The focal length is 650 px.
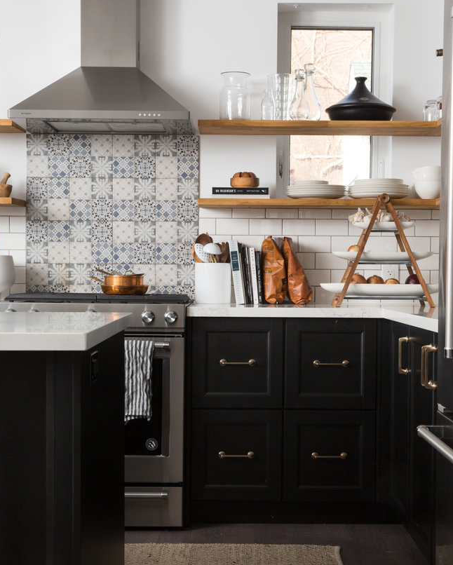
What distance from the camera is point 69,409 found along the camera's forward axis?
148cm

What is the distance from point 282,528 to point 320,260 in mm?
1426

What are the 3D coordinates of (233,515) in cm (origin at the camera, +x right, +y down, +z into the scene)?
(3, 105, 292)

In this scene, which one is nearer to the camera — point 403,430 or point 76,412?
point 76,412

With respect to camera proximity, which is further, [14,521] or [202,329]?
[202,329]

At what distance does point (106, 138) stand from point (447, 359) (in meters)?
2.50

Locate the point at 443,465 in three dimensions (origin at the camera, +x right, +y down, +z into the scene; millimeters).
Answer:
(552, 467, 1643)

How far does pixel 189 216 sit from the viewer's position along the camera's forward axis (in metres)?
3.56

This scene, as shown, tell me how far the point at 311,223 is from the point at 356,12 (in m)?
1.22

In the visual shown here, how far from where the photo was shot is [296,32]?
369 cm

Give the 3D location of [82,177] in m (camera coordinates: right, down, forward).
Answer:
(-0.79, -0.57, 3.56)

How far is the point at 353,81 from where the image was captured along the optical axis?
12.0 feet

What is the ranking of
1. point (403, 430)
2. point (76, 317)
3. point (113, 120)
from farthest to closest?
point (113, 120), point (403, 430), point (76, 317)

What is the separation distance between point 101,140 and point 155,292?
2.89 ft

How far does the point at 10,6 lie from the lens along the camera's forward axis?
353cm

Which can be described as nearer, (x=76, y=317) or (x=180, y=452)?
(x=76, y=317)

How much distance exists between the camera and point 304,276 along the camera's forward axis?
3.37m

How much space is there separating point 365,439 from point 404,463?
311 millimetres

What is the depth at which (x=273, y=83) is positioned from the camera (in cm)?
340

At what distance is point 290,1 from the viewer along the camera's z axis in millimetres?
3554

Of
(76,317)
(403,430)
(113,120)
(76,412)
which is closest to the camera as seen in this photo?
(76,412)

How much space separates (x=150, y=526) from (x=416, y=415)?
4.17 ft

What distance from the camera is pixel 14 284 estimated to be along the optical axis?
3.56m
